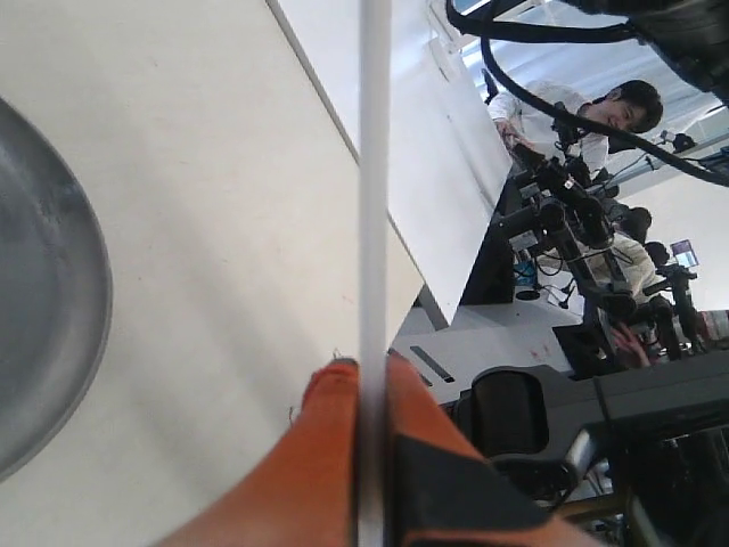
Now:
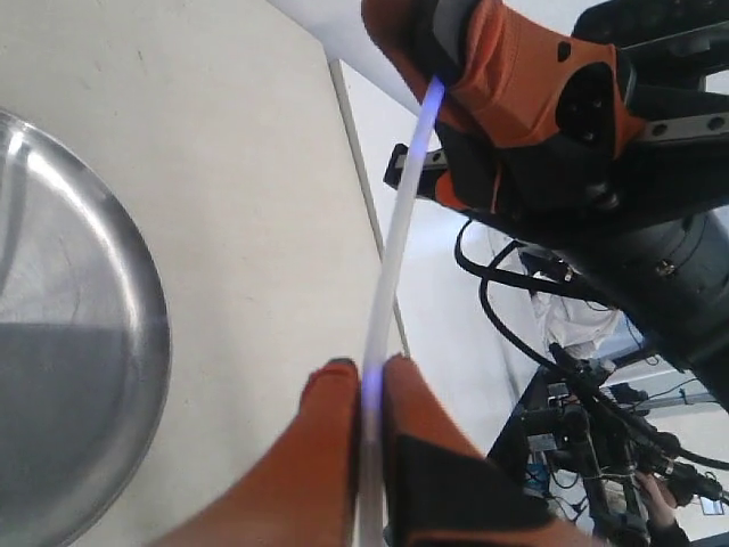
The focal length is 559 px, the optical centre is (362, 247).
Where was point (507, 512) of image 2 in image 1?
on the gripper
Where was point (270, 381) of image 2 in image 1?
[230, 241]
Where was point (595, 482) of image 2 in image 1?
[578, 262]
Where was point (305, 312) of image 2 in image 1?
[249, 166]
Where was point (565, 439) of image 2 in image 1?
[544, 231]
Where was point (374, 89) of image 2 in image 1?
out of view
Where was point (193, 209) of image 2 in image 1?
[75, 73]
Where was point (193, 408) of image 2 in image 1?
[150, 284]
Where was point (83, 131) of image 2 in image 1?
out of view
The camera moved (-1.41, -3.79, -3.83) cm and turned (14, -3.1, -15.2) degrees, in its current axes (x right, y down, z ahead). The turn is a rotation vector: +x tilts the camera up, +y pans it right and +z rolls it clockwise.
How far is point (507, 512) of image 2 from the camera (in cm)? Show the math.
In image 1: it moves with the camera, so can't triangulate
Estimated depth ≈ 6.5 cm
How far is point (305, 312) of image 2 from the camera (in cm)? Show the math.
In image 1: (249, 166)
Lens distortion: small
Without the rotation = (249, 166) rotated by (-14, 3.1, 15.2) degrees = (288, 280)
Shift in y = 280 − 312 = -32 px
Pixels from centre = 280 − 247 = 33 px
Depth = (focal length × move down − pixels from centre × move ahead) / shift = (559 × (-3.79) − 33 × (-3.83)) / (-32) = (-2118.61 − (-126.39)) / (-32) = -1992.22 / (-32) = 62.3 cm
